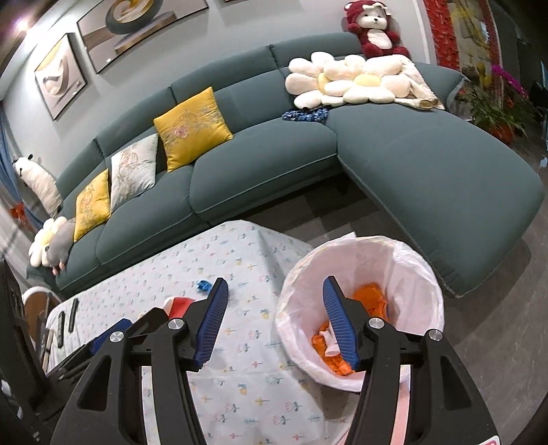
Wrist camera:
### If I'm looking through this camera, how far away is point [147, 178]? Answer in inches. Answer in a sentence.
The range from the camera to point [147, 178] is 40 in.

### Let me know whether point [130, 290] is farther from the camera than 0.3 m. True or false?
true

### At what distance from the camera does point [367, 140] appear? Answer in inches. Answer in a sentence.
Point [367, 140] sits 27 in from the camera.

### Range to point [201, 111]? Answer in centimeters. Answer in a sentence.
From where the picture was taken, point [201, 111] is about 102 cm away.

